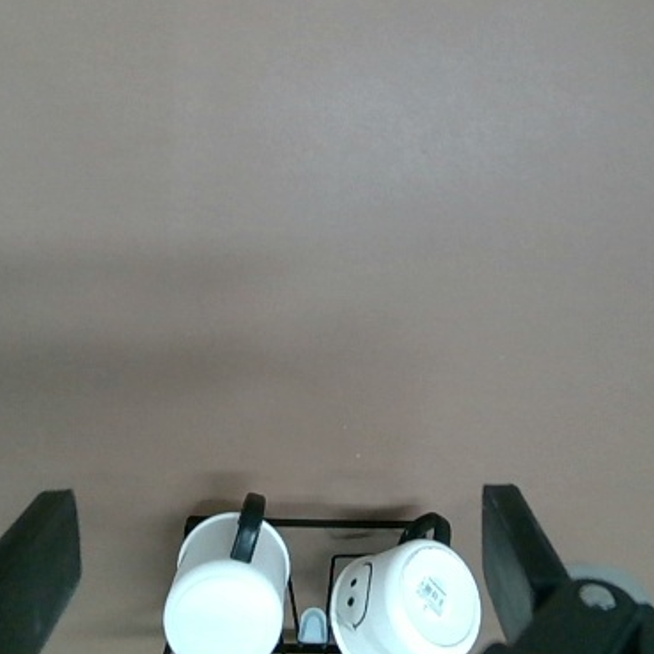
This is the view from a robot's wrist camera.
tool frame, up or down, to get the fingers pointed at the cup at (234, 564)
Down
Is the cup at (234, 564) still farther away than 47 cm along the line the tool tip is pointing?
Nope
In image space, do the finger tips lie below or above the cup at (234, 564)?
Above
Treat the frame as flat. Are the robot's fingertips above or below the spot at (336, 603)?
Above
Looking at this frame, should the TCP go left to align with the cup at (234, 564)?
Yep
